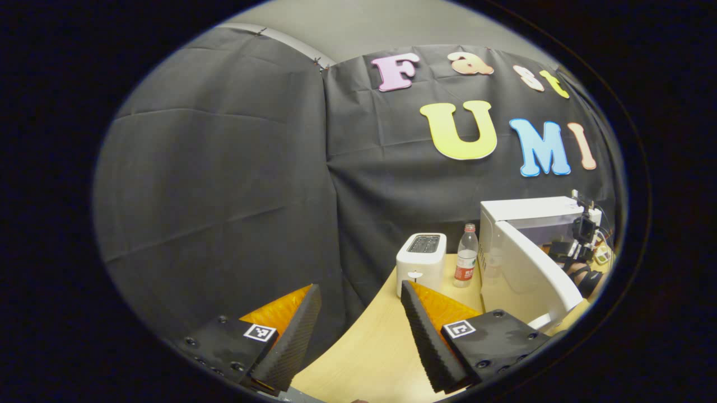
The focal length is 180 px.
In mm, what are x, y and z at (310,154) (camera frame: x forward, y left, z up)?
(750, 218, 259)

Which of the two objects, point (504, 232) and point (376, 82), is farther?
point (376, 82)

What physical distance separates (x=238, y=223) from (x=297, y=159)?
14.82 inches

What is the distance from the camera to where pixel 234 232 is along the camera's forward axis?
44.9 cm

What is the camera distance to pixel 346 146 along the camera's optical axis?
2.806 feet

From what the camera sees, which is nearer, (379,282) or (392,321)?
(392,321)

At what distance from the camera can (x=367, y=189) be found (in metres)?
0.844

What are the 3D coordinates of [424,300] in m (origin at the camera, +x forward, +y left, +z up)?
(0.102, -0.046, -0.075)

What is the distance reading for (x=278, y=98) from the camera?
590mm

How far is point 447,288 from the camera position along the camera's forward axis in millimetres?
498

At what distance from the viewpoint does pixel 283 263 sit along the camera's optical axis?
59.3 cm

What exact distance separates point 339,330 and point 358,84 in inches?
64.38

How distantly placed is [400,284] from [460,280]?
0.702 feet

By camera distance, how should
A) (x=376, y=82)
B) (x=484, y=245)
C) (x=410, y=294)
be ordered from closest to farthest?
1. (x=410, y=294)
2. (x=484, y=245)
3. (x=376, y=82)

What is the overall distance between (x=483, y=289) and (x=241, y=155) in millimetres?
909

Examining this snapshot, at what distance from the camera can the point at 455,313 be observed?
0.078 m

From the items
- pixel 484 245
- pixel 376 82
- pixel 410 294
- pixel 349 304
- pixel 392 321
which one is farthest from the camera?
pixel 349 304

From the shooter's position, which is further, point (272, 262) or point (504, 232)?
point (272, 262)

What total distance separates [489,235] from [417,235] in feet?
0.859

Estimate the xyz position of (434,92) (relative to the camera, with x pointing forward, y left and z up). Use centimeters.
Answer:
(66.1, -37.5, 63.7)

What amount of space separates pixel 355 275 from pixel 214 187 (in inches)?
34.63

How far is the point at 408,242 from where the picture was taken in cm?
57.0

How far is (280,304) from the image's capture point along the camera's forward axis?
0.099m
